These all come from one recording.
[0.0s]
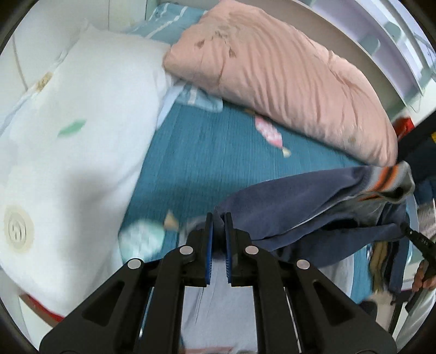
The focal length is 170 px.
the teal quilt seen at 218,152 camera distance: 37.0cm
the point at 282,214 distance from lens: 14.1cm
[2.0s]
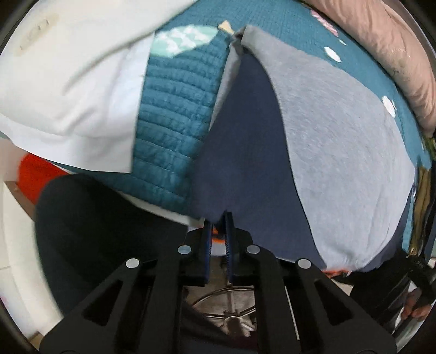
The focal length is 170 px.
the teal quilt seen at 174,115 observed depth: 14.8cm
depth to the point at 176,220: 14.0cm
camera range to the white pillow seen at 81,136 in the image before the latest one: 21.6cm
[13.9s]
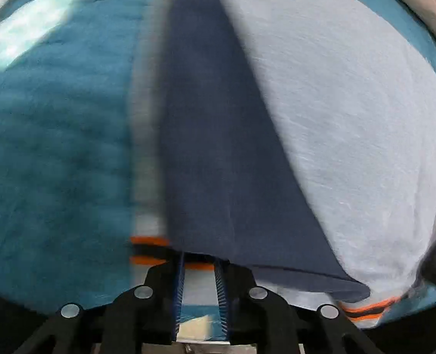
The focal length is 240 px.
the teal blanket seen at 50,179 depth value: 10.2cm
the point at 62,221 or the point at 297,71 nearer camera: the point at 62,221
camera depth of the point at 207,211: 12.0cm
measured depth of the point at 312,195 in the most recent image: 13.8cm
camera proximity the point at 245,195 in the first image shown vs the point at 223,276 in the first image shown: the point at 245,195 in the first image shown
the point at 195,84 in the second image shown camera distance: 15.6cm
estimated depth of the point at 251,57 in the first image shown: 28.5cm
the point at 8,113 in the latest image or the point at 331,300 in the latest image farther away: the point at 331,300 in the latest image
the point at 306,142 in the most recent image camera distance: 13.9cm
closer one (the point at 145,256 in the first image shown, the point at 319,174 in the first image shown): the point at 319,174 in the first image shown
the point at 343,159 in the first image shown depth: 48.1cm
